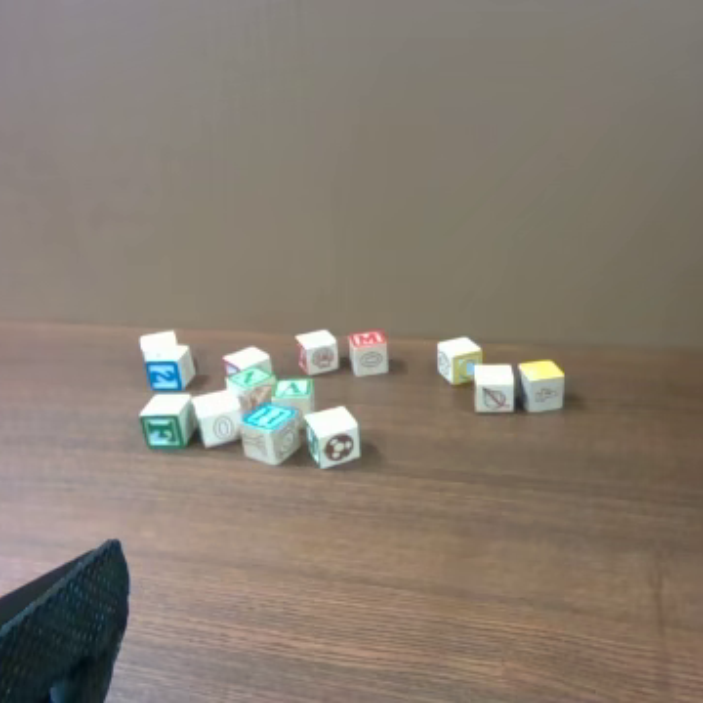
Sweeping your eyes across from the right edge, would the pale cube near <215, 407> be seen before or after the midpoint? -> After.
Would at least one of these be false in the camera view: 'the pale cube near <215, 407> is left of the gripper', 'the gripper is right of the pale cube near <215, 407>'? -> No.
